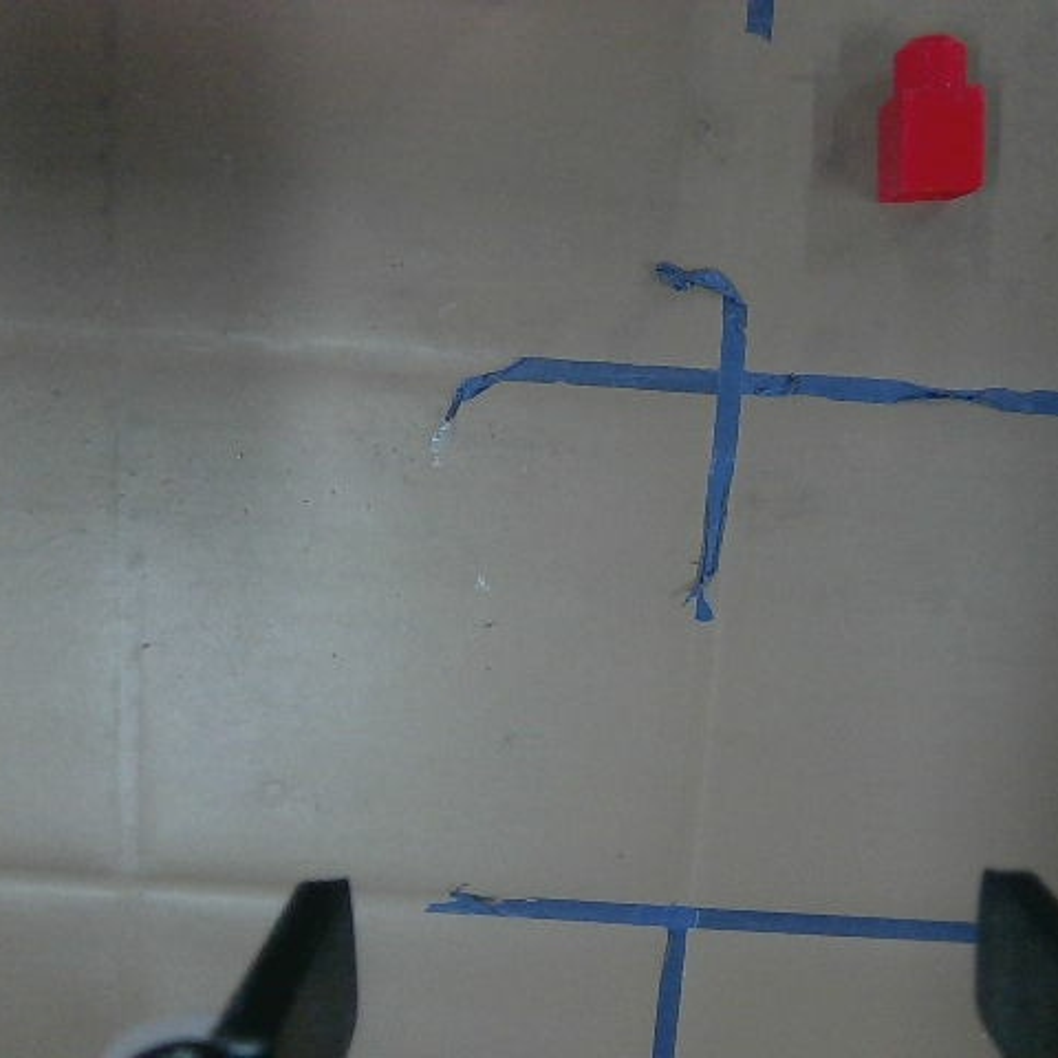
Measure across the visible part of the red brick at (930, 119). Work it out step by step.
True span ≈ 3.9 cm
Edges: (880, 119), (986, 119)
Span in the image = 986 - 880 = 106 px
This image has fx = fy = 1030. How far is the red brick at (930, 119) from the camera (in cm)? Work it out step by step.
Distance from the camera = focal length × true span / span in the image = 1030 × 3.9 / 106 = 37.9 cm
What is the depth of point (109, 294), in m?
0.419
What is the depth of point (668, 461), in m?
0.432
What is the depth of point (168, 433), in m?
0.429
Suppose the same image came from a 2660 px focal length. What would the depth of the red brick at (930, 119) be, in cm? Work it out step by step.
Distance from the camera = focal length × true span / span in the image = 2660 × 3.9 / 106 = 97.9 cm
